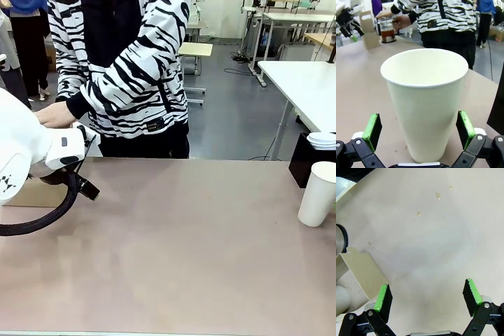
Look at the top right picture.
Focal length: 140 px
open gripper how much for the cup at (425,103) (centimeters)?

7.0

